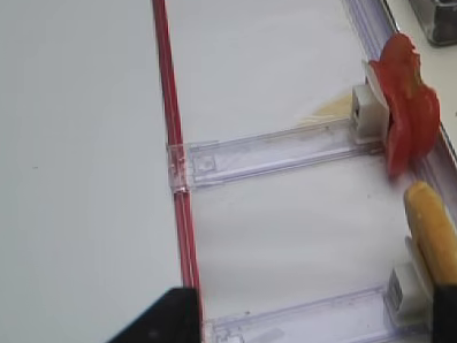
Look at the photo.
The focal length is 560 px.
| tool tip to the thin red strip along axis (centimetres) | 25.5 |
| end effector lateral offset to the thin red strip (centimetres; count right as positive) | -8.8 |
